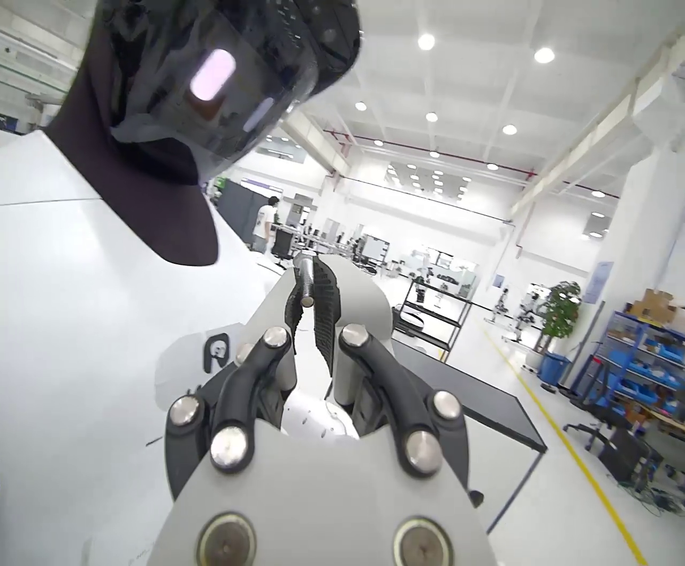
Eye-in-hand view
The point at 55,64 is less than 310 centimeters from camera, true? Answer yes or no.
no
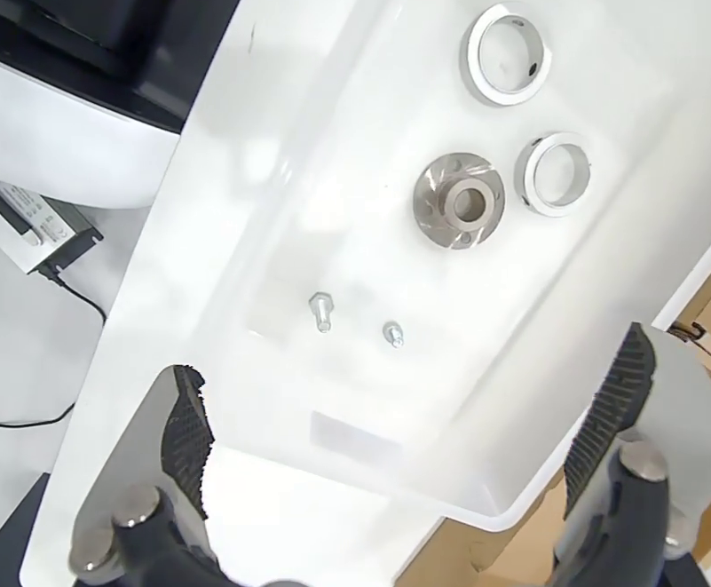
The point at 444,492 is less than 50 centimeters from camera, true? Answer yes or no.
yes
